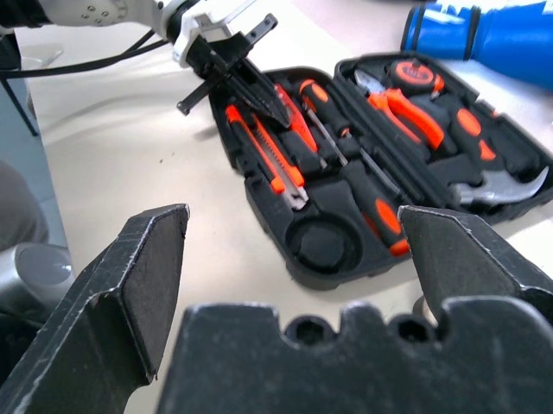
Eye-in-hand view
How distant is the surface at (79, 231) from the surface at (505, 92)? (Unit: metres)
Approximately 0.503 metres.
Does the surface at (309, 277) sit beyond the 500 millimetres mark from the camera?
No.
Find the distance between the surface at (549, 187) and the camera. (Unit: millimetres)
Approximately 299 millimetres.
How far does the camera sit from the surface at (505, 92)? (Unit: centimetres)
Approximately 42.8 centimetres.
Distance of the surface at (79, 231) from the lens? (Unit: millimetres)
Approximately 256 millimetres.
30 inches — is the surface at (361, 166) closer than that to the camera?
Yes.
